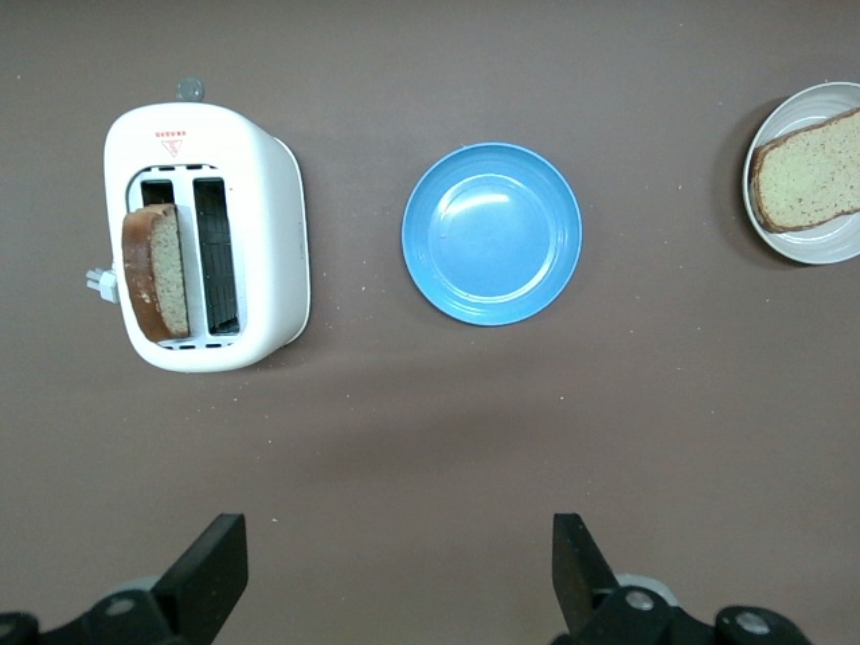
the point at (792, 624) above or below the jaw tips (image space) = below
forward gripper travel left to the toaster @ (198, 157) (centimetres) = 26.6
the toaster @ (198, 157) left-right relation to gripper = left
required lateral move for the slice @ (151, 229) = left
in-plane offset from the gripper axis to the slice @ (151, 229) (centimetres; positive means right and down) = (-19.7, -11.5)
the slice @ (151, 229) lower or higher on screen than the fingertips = higher
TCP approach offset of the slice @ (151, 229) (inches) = 8.8
